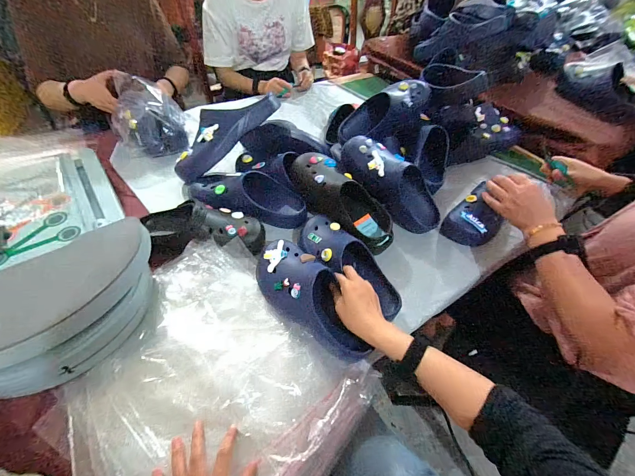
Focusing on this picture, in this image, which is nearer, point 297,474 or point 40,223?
point 297,474

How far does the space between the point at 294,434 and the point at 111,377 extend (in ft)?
0.93

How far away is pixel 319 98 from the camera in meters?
1.03

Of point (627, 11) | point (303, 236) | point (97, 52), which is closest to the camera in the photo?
point (303, 236)

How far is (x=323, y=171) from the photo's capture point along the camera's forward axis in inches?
24.39

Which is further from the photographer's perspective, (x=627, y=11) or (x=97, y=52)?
(x=627, y=11)

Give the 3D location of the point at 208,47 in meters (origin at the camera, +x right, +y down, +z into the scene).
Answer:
(-0.392, -0.686, 1.034)

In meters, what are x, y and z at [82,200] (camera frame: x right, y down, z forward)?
(-0.479, -0.077, 0.586)

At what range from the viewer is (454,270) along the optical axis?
23.98 inches

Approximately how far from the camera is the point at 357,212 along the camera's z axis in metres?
0.64

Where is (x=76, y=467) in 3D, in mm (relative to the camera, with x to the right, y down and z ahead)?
(-305, 291, 363)

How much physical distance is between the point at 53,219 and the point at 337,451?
2.126 ft

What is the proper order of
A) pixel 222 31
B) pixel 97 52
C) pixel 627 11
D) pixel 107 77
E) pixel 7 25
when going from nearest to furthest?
pixel 107 77
pixel 97 52
pixel 222 31
pixel 627 11
pixel 7 25

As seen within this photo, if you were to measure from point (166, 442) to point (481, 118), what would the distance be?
3.472 ft

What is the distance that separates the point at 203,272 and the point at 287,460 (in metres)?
0.32

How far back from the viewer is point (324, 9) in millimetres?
1448

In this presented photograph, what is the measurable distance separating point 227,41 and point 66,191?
777 millimetres

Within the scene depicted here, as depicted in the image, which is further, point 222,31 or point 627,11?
point 627,11

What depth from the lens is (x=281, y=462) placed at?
1.251 feet

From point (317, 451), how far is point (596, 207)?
2.656ft

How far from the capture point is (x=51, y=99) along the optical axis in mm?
847

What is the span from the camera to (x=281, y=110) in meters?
0.95

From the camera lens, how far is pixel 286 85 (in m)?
1.02
